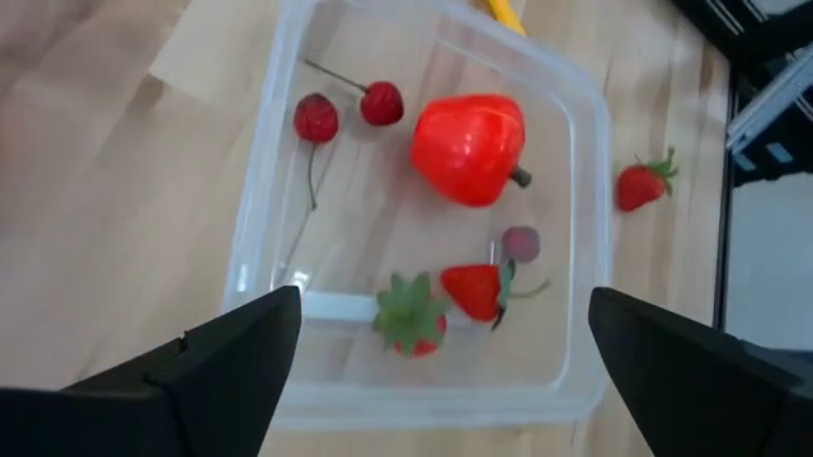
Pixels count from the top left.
### Which fits the blank to make this true, farther from or closer to: 'the red toy fruit seen at [470, 131] is ___ the camera than the strawberry seen at [644, 178]'? Answer in JSON.
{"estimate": "closer to"}

### Gripper yanks the strawberry seen at [644, 178] sideways, camera view: which way does it go, left or right? Answer in JSON.
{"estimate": "left"}

### A shout from the camera bounces off each object. Which of the red toy fruit seen at [470, 131] or the strawberry seen at [644, 178] sends its echo back slower? Answer in JSON.
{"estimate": "the strawberry"}

### Suppose this picture is shown in an ordinary, unmirrored preview. Does the strawberry seen at [644, 178] appear on the right or left side of the red toy fruit seen at [470, 131]? Answer in JSON.
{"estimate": "right"}

